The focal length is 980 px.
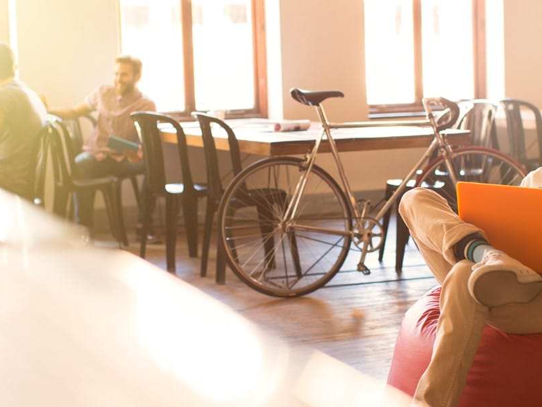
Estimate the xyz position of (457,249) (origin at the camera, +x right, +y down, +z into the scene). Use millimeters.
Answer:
(485, 120, 2545)

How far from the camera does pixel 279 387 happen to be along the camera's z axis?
10.3ft

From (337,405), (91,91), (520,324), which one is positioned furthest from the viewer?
(91,91)

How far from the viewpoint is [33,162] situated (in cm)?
511

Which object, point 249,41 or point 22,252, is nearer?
point 22,252

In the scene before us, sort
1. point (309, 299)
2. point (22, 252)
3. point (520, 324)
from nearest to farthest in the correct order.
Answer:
point (520, 324) < point (309, 299) < point (22, 252)

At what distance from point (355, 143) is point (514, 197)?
227cm

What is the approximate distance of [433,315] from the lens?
2765mm

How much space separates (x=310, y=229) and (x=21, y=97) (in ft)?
5.89

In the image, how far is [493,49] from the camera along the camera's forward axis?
8.06 meters

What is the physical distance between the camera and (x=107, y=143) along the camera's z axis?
6228 mm

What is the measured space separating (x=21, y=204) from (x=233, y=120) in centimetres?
248

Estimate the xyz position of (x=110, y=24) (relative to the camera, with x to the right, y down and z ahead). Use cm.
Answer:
(-112, -125, 689)

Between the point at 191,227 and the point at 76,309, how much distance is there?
1.16m

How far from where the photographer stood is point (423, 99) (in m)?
4.78

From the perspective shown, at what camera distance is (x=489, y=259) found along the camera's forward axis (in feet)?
7.63

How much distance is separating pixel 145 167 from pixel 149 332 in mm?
1534

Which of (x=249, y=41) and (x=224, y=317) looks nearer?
(x=224, y=317)

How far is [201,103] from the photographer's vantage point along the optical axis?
24.5 feet

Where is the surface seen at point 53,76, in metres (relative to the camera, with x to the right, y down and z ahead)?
(-1.49, -0.87, 6.77)

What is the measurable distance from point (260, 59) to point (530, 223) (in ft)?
17.5

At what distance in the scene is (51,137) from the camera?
533 centimetres
